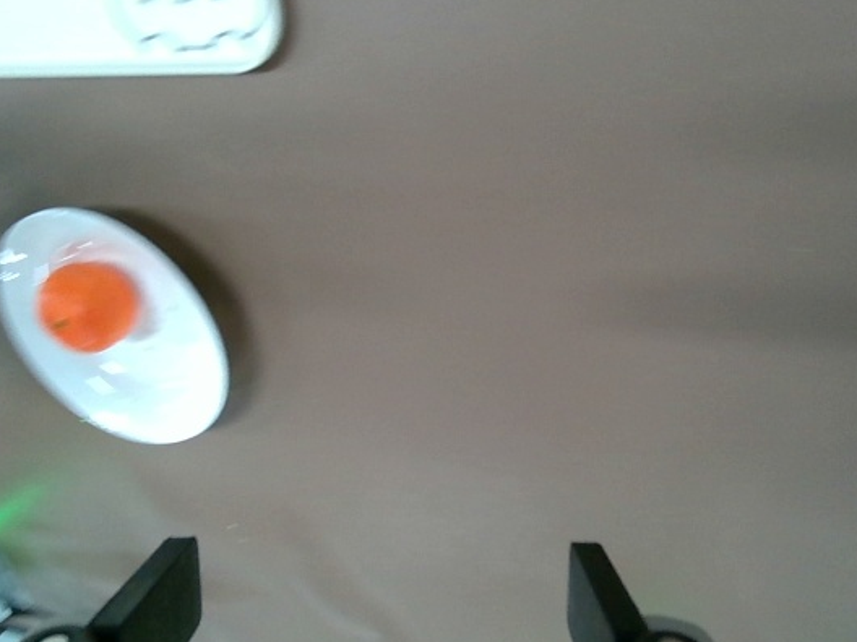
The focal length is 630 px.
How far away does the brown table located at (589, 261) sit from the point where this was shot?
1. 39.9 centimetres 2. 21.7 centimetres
1.
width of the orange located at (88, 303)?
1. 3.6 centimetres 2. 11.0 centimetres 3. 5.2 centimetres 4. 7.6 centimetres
4.
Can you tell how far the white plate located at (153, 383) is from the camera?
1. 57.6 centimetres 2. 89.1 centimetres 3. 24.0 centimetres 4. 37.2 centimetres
1.
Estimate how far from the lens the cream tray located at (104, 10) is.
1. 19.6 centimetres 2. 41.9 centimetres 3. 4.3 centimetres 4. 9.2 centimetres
2.
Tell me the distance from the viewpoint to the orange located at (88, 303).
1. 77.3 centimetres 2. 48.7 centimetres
2.
